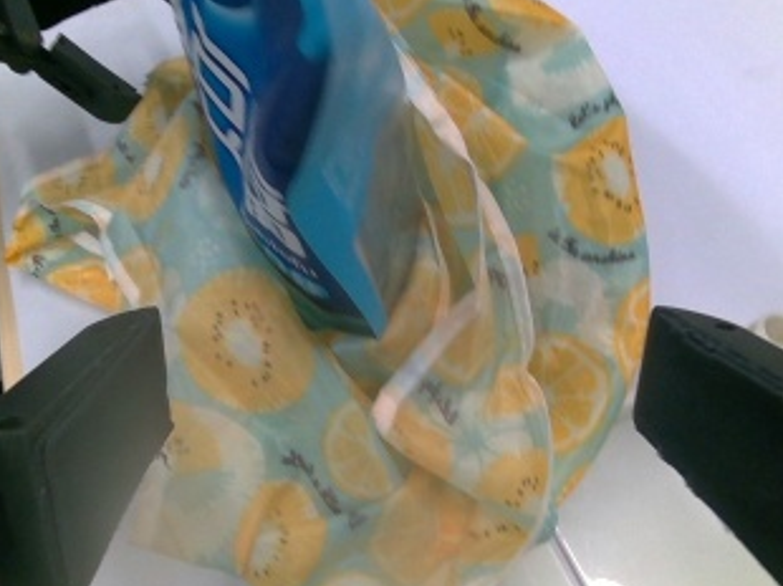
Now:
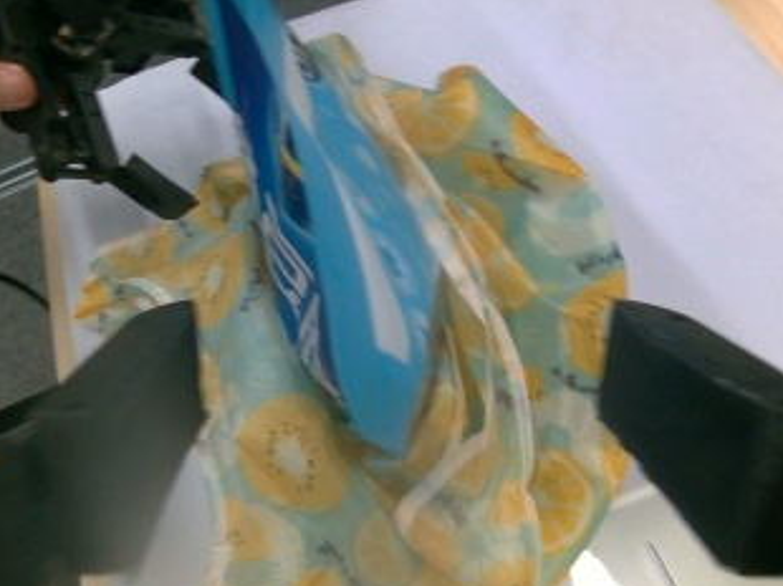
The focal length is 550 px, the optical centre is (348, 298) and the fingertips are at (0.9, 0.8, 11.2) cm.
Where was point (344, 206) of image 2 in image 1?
out of view
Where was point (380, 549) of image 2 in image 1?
[355, 448]
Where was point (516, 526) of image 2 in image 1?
[519, 415]
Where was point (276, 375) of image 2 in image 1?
[221, 248]
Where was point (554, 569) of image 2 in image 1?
[567, 469]
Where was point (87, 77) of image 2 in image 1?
out of view
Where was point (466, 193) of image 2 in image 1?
[438, 64]
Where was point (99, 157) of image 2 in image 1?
[17, 34]
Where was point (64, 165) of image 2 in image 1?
out of view
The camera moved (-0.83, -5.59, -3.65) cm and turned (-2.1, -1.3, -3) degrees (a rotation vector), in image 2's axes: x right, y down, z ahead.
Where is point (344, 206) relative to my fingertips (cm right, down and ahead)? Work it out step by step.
In image 1: out of view, so can't triangulate
Depth ≈ 15.6 cm
Right of the camera = (x - centre x) · depth / focal length = (344 - 348) · 15.6 / 550 = -0.1 cm
Down from the camera = (y - centre y) · depth / focal length = (206 - 298) · 15.6 / 550 = -2.6 cm
Offset = (right, down, depth) - fingertips = (-0.1, -2.6, 15.6) - (0.9, 0.8, 11.2) = (-1.0, -3.4, 4.4) cm
Would the fingertips close on that exact spot? no
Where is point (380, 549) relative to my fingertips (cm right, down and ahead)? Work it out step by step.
In image 1: (355, 448)
Lens distortion: small
Without the rotation = (355, 448) rotated by (2.1, 1.3, 3) degrees = (360, 427)
Shift in y = 427 - 549 = -122 px
Pixels from centre = 427 - 298 = 129 px
Depth = (focal length · move down - pixels from centre · move ahead) / shift = (550 · (-5.59) - 129 · (-3.65)) / (-122) = (-3074.5 - (-470.85)) / (-122) = -2603.65 / (-122) = 21.3 cm
Right of the camera = (x - centre x) · depth / focal length = (380 - 348) · 21.3 / 550 = 1.2 cm
Down from the camera = (y - centre y) · depth / focal length = (549 - 298) · 21.3 / 550 = 9.7 cm
Offset = (right, down, depth) - fingertips = (1.2, 9.7, 21.3) - (0.9, 0.8, 11.2) = (0.3, 8.9, 10.1) cm
Would the fingertips close on that exact spot? no
